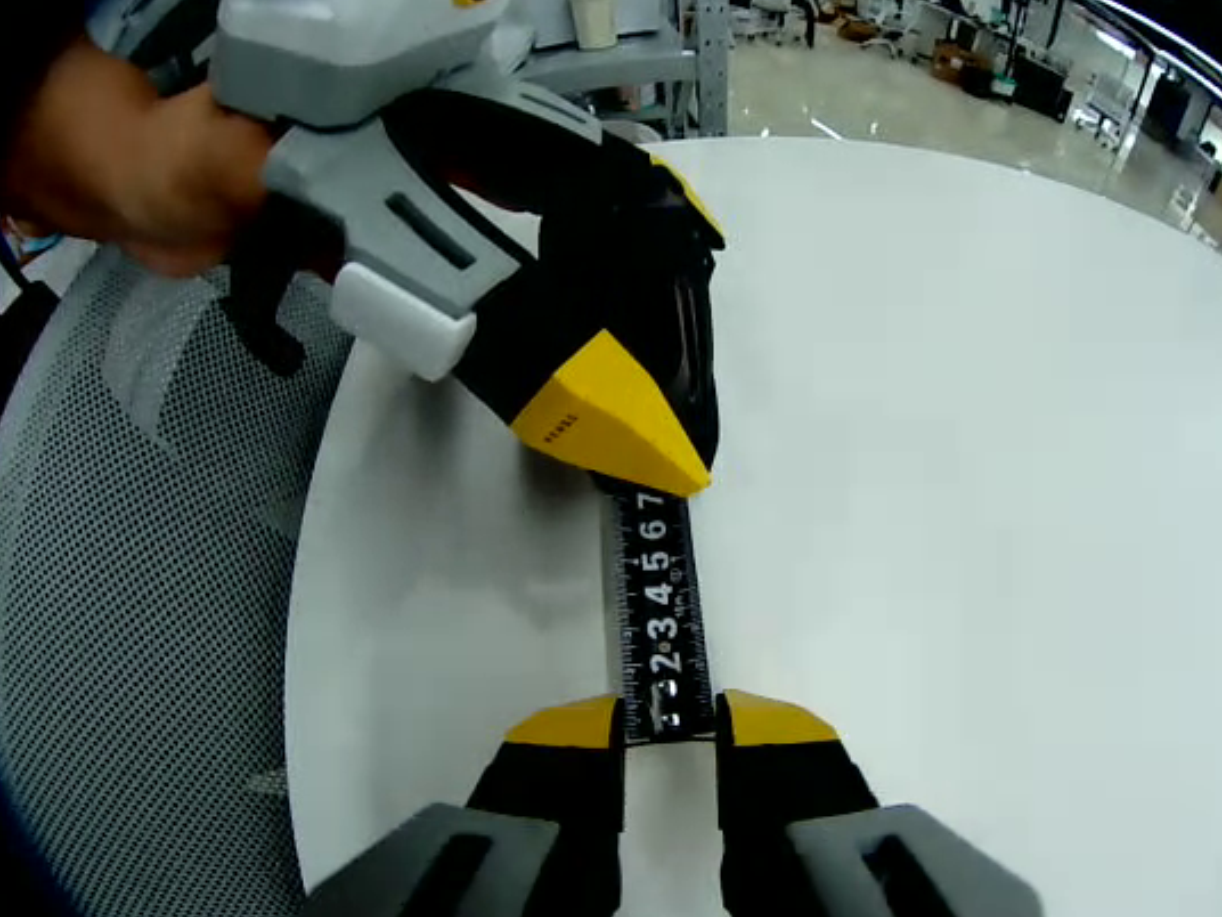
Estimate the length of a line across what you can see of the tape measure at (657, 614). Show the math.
Real size ≈ 2.3 cm
Endpoints: (616, 619), (700, 610)
Size in pixels = √((700 − 616)² + (619 − 610)²) = 84 px
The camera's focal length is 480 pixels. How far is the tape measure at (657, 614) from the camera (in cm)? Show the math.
Depth = focal length × real size ÷ size in pixels = 480 × 2.3 ÷ 84 = 13.1 cm
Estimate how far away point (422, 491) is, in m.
0.169
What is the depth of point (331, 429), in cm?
18.7
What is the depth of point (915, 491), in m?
0.160
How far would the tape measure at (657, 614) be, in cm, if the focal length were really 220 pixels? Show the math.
Depth = focal length × real size ÷ size in pixels = 220 × 2.3 ÷ 84 = 6.0 cm
